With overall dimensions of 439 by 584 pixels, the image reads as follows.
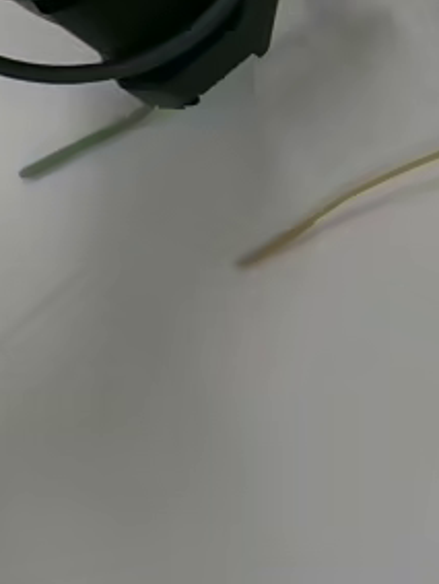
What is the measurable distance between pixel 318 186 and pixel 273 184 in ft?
0.07

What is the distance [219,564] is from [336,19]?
0.24m

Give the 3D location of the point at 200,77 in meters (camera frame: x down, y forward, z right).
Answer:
(-0.080, 0.299, -0.007)

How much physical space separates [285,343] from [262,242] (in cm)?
4.6

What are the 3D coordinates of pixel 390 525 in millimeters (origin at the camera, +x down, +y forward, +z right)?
(89, 315, 66)

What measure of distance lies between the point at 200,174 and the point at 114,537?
165 mm

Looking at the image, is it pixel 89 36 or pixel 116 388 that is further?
pixel 116 388

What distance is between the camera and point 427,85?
342 millimetres

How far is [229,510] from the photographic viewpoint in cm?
33.8

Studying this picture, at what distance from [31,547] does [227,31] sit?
0.782ft

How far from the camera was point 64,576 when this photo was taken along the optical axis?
35.8cm

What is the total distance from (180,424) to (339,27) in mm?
190

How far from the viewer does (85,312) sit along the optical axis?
37.9 centimetres

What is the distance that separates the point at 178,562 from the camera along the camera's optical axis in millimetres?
341

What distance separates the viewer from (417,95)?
34.3cm

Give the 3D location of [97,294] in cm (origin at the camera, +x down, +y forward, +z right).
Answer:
(0.1, 37.8, -5.7)

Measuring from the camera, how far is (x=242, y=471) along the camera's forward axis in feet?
1.11

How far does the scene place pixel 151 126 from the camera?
385 mm

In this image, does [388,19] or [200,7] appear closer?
[200,7]

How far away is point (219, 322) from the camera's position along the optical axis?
35.4 cm
